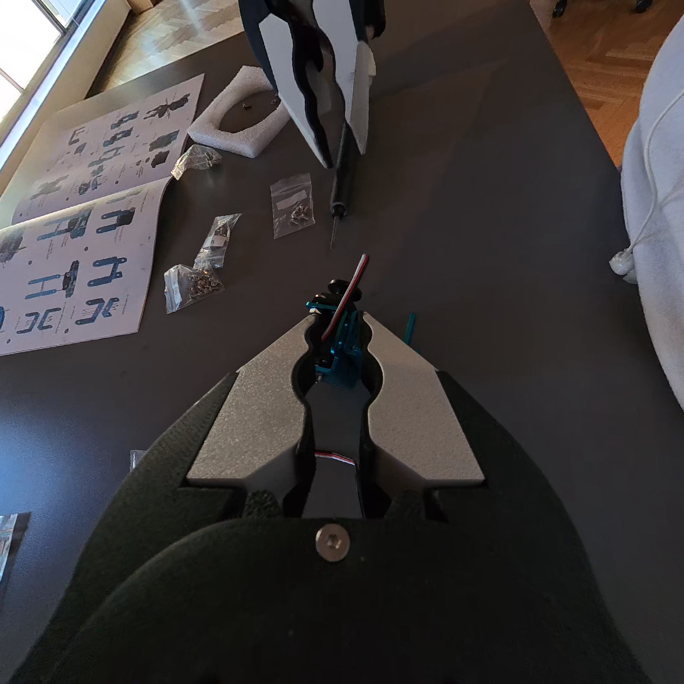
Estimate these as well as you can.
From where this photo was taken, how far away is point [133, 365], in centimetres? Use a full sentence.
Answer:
Point [133, 365] has a depth from the camera of 24.9 centimetres.
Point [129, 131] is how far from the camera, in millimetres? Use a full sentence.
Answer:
The distance from the camera to point [129, 131] is 419 millimetres.
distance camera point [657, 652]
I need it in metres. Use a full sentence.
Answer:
Relative to the camera, point [657, 652] sits at a depth of 0.115 metres.
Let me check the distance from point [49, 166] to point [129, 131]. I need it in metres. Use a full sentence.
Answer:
From point [49, 166] to point [129, 131] it is 0.157 metres.
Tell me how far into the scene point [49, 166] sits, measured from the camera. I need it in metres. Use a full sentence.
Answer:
Point [49, 166] has a depth from the camera of 0.451 metres.
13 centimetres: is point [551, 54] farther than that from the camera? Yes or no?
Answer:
yes
